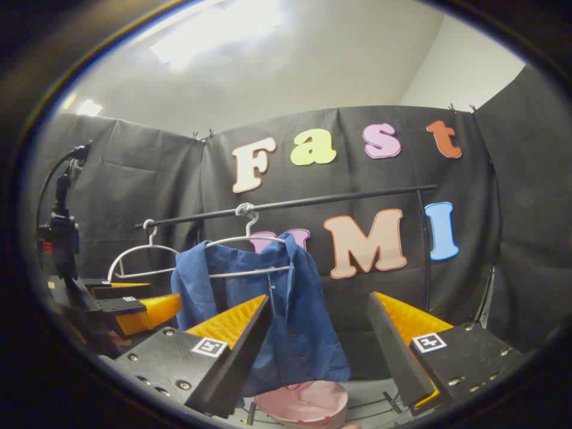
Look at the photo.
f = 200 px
Operator: How far does the jacket at (291, 310) sit from the spot at pixel (282, 96)?
Robot: About 137.4 centimeters
Operator: What margin of depth does the spot at pixel (282, 96) have over the spot at pixel (427, 342)?
Robot: About 104.3 centimeters
Operator: Where along the depth axis is the spot at pixel (441, 314), counting from the camera?
Robot: About 55.9 centimeters
Operator: what's the real distance the spot at pixel (325, 136) to the spot at pixel (249, 265)
Robot: About 82.3 centimeters
Operator: Measured from the camera, is the jacket at (291, 310) farther than the spot at pixel (345, 269)? Reply YES or NO.
Robot: NO
